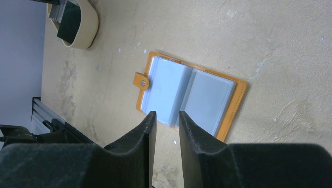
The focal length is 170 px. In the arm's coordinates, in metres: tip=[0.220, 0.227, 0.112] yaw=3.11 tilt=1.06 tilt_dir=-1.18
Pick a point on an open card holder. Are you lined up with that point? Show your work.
Open card holder: at (203, 99)
Going straight down, the gripper lands at: (209, 109)
Error right in the image ≈ -0.007 m
Error up in the image ≈ 0.013 m
Image right, in the arm's axes = (cos(yaw), sin(yaw)) = (cos(3.11), sin(3.11)) = (-1.000, 0.032)
Image up, in the arm's axes = (-sin(yaw), cos(yaw)) = (-0.032, -1.000)
Move = error right · image right + error up · image up = -0.007 · (-1.000, 0.032) + 0.013 · (-0.032, -1.000) = (0.007, -0.013) m
Goal = tip + move = (0.220, 0.227) + (0.007, -0.013) = (0.227, 0.214) m
Distance to move = √(0.007² + (-0.013)²) = 0.015 m
Lined up (within 0.02 m)? 0.015 < 0.02, so yes
